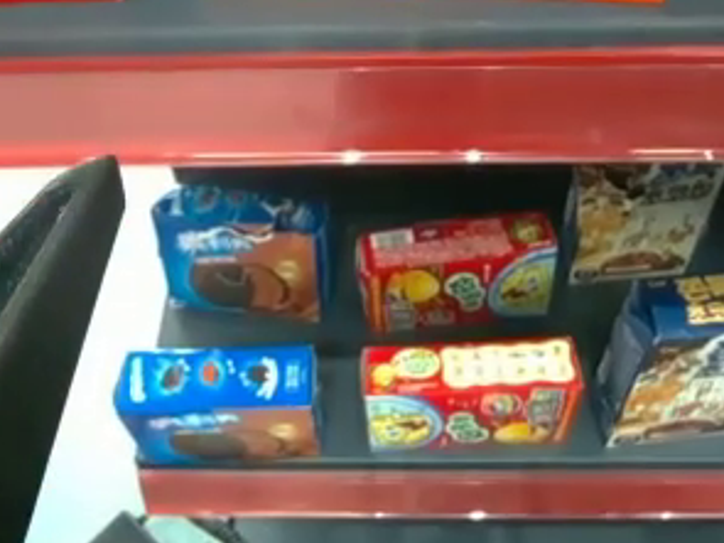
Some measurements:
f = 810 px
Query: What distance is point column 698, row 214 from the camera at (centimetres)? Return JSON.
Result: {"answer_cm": 62.4}
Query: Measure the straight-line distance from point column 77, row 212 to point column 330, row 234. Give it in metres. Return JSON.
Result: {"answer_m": 0.548}
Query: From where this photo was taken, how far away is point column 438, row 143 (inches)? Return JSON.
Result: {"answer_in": 11.3}
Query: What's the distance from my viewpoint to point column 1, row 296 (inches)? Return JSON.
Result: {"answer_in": 3.8}
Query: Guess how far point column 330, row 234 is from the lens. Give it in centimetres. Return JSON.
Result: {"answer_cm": 65.6}
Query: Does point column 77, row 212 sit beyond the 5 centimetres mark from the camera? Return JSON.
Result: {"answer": true}
